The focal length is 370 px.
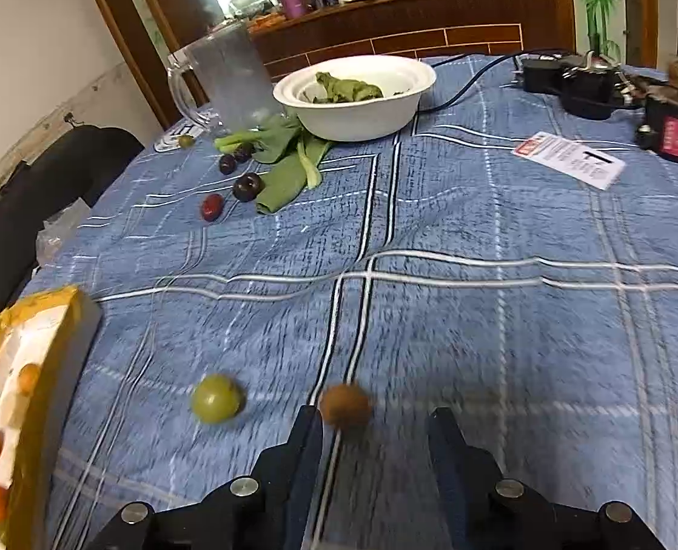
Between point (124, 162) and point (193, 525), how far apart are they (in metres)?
1.450

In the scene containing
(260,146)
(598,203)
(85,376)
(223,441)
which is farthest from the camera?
(260,146)

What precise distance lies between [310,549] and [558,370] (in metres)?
0.134

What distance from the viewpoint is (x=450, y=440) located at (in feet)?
0.294

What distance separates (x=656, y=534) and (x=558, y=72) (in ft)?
1.324

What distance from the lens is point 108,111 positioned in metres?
1.299

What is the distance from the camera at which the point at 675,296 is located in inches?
5.48

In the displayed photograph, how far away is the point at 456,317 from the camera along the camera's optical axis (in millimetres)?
178

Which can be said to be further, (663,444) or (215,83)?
(215,83)

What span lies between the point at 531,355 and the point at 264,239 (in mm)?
194

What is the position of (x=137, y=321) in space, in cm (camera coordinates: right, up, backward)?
(-15.7, -3.2, -25.7)

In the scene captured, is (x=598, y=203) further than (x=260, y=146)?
No

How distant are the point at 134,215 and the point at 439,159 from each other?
13.72 inches

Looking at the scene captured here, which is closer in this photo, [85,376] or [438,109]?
[85,376]

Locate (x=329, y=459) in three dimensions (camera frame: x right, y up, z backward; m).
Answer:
(-0.005, -0.081, -0.149)

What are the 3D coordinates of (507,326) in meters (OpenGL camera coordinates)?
(0.081, -0.024, -0.165)

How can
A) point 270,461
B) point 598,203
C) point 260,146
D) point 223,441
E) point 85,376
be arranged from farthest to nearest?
point 260,146, point 85,376, point 598,203, point 223,441, point 270,461

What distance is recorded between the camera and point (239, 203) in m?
0.329

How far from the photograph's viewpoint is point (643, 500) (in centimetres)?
8.8

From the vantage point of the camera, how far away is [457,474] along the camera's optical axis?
7.6 centimetres

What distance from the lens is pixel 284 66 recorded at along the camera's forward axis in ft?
3.316

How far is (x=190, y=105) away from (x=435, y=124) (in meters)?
0.319

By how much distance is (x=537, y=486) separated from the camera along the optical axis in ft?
0.366
